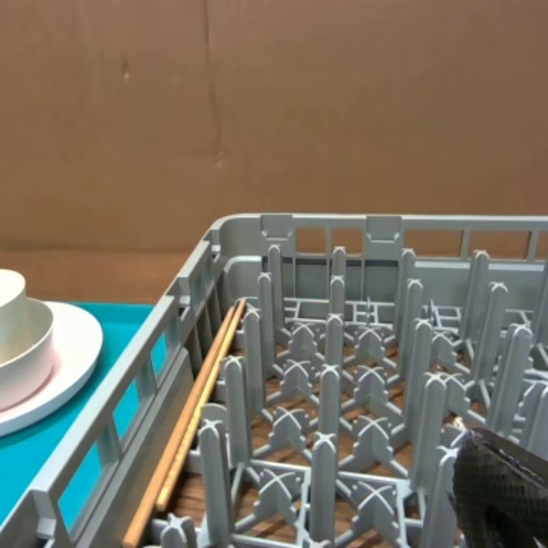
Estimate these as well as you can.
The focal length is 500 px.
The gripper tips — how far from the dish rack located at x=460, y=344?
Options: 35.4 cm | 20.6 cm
35.4 cm
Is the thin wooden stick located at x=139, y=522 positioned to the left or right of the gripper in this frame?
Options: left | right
left
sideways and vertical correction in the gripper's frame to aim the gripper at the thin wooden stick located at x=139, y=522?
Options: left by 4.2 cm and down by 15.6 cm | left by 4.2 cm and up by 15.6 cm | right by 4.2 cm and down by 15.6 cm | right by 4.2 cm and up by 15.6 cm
left by 4.2 cm and down by 15.6 cm
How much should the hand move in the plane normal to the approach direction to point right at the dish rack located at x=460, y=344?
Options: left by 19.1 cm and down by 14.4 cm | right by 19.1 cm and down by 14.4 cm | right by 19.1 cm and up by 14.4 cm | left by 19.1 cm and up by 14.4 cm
right by 19.1 cm and down by 14.4 cm
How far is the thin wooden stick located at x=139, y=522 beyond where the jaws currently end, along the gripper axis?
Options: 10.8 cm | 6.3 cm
10.8 cm
